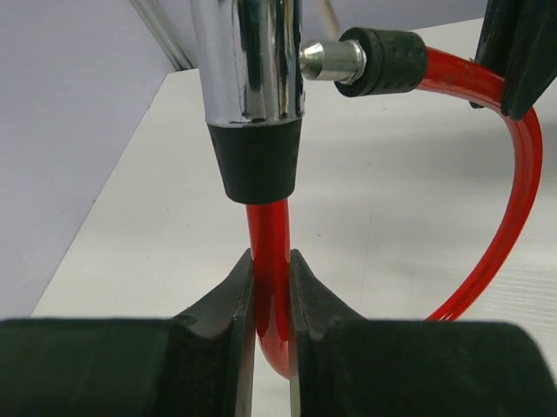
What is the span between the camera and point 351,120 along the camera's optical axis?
463mm

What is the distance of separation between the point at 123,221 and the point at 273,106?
49.9 centimetres

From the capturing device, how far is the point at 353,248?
0.36 meters

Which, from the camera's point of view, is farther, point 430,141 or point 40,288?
point 40,288

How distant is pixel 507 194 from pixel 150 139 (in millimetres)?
546

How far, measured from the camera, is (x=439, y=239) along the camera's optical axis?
0.34 meters

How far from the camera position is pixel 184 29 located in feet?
2.20

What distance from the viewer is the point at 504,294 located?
0.958 feet

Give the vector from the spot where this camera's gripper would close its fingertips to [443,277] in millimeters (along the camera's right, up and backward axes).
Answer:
(157, -42, -168)

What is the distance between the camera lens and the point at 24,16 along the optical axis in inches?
18.15

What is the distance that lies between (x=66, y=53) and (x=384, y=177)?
1.672 feet

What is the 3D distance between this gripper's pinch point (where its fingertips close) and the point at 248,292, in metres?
0.05

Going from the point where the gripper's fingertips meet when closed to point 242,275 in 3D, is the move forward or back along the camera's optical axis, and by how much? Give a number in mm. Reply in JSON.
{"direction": "back", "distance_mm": 40}

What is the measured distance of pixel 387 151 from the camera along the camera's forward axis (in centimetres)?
41.5

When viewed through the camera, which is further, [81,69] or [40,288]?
[81,69]

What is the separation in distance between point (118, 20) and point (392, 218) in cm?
58.8

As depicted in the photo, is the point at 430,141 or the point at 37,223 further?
the point at 37,223

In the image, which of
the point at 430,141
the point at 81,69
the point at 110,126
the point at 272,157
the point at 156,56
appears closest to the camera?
the point at 272,157

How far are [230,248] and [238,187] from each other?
33.7 centimetres

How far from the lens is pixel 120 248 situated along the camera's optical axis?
19.10 inches

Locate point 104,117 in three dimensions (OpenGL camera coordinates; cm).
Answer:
(-30.5, 16.5, -58.0)

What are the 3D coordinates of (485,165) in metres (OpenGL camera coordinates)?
(0.220, 0.051, -0.361)

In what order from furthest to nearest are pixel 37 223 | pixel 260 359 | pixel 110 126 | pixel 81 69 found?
pixel 110 126, pixel 81 69, pixel 37 223, pixel 260 359

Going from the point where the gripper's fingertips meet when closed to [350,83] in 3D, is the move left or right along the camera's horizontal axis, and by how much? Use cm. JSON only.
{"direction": "right", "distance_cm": 2.3}

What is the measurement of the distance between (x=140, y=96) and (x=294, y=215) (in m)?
0.44

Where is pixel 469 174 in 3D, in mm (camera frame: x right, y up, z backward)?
(203, 42, -362)

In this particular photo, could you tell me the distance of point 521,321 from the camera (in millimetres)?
278
